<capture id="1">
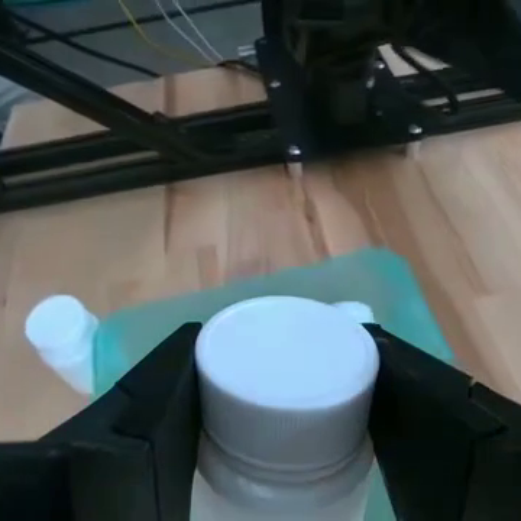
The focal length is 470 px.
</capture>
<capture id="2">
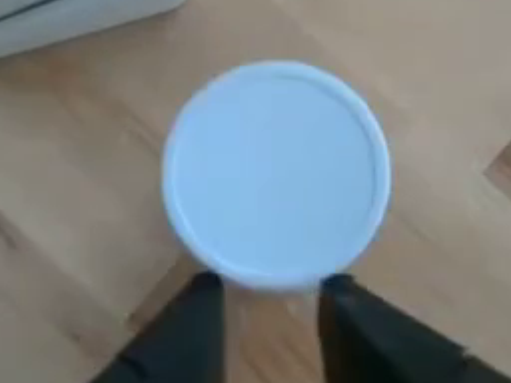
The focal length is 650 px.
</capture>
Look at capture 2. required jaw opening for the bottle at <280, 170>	34 millimetres.
